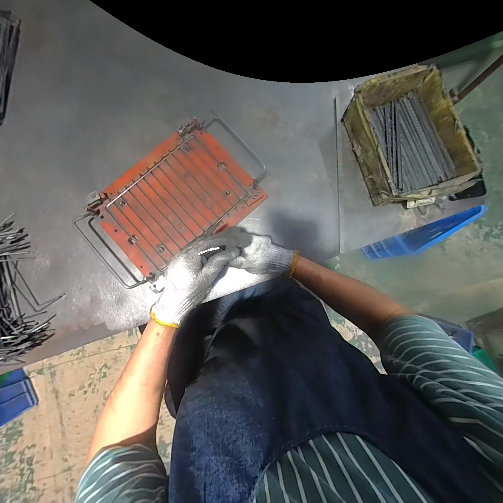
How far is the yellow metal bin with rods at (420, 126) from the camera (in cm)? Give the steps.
Opposite edges: (385, 73), (431, 198)
Real size ≈ 27.9 cm
Apparent size = √((431 − 385)² + (198 − 73)²) = 133 px
Focal length ≈ 210 px
Depth = focal length × real size / apparent size = 210 × 27.9 / 133 = 44.1 cm
